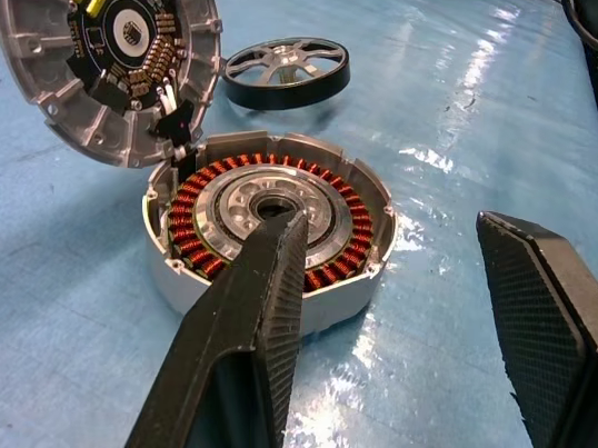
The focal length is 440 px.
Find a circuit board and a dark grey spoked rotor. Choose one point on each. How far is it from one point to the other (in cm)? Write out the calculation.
Circuit board: at (125, 25), depth ≈ 14.8 cm
Dark grey spoked rotor: at (278, 75), depth ≈ 27.3 cm
Offset across the image ≈ 3.4 cm
Depth offset = 27.3 − 14.8 = 12.5 cm
Total distance = √(offset across the image² + depth offset²) = √(3.4² + 12.5²) = 13.0 cm
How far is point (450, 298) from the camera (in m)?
0.19
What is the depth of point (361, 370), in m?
0.15
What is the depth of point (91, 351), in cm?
13.9
